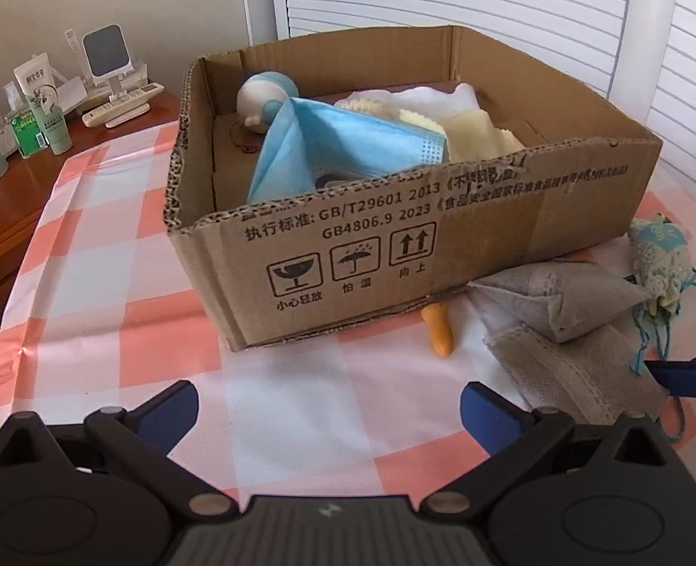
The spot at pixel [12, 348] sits 6.9 in from the camera.
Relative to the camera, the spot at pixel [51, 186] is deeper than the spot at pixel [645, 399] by 10.3 in.
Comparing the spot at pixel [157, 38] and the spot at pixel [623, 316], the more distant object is the spot at pixel [157, 38].
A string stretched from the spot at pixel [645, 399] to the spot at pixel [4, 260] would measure 23.0 in.
